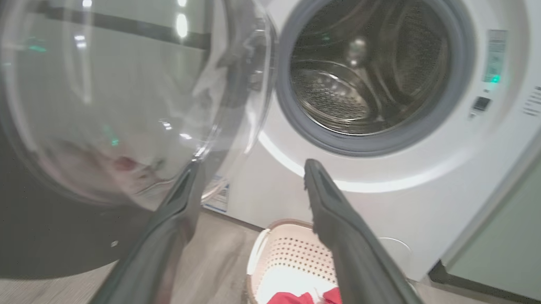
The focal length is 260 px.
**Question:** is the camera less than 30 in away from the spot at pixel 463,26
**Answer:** yep

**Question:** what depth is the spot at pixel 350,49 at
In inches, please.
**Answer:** Looking through the camera, the spot at pixel 350,49 is about 30.3 in away.

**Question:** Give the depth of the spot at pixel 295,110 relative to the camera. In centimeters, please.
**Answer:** Seen from the camera, the spot at pixel 295,110 lies at a depth of 54.5 cm.

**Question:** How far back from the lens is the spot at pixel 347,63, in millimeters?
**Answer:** The camera is separated from the spot at pixel 347,63 by 794 mm.

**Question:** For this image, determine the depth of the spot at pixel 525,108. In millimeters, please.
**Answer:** The distance from the camera to the spot at pixel 525,108 is 410 mm.

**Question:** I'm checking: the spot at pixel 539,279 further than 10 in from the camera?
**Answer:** yep

